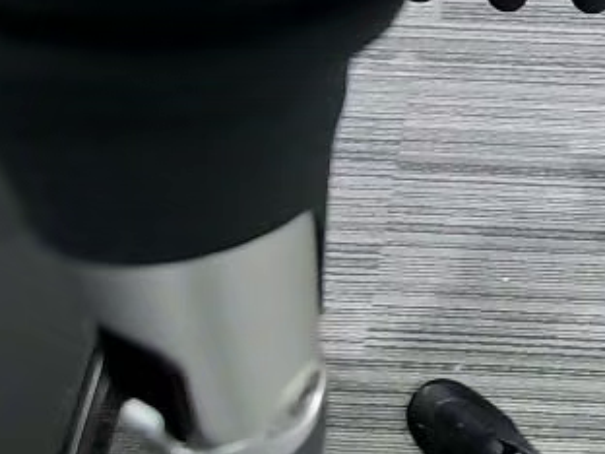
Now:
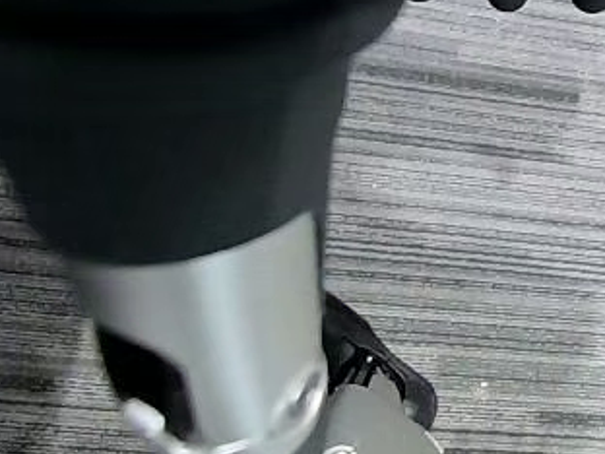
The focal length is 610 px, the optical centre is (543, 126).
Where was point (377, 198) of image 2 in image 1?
[507, 292]
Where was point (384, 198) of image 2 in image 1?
[514, 291]
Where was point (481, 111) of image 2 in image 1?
[596, 199]
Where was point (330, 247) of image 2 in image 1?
[468, 344]
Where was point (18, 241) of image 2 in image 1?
hidden
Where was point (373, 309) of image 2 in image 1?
[513, 404]
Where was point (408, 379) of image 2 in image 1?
out of view
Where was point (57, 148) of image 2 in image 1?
on the gripper
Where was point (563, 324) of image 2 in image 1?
out of view
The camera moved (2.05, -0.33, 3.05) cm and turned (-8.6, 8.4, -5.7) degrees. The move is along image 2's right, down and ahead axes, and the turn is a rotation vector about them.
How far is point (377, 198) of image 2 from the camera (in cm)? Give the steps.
Match in image 1: (507, 292)
Lens distortion: small
Corrected for the turn = (507, 292) rotated by (8.6, -8.4, 5.7) degrees = (406, 191)
Parallax in x = 406 - 377 = 29 px
Pixels from centre = 406 - 543 = -137 px
Depth = (focal length * move right - pixels from centre * move ahead) / parallax = (610 * 2.05 - (-137) * 3.05) / 29 = (1250.5 - (-417.85)) / 29 = 1668.35 / 29 = 57.5 cm
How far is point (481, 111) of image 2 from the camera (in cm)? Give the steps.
Match in image 1: (596, 199)
Lens distortion: small
Corrected for the turn = (596, 199) rotated by (8.6, -8.4, 5.7) degrees = (503, 107)
Parallax in x = 503 - 481 = 22 px
Pixels from centre = 503 - 543 = -40 px
Depth = (focal length * move right - pixels from centre * move ahead) / parallax = (610 * 2.05 - (-40) * 3.05) / 22 = (1250.5 - (-122)) / 22 = 1372.5 / 22 = 62.4 cm
